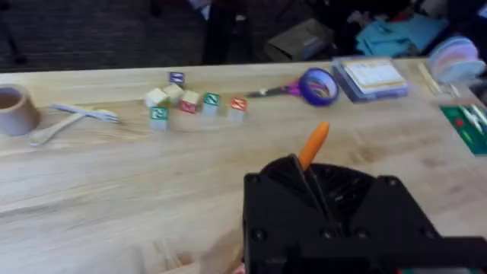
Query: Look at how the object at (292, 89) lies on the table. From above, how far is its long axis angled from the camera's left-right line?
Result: 14°.
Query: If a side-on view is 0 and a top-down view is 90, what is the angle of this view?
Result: 55°.
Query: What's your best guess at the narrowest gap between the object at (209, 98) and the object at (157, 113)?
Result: 0.07 metres.
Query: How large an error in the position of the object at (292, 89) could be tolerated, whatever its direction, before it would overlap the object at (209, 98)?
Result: 0.08 metres.
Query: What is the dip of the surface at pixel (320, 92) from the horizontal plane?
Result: 13°.
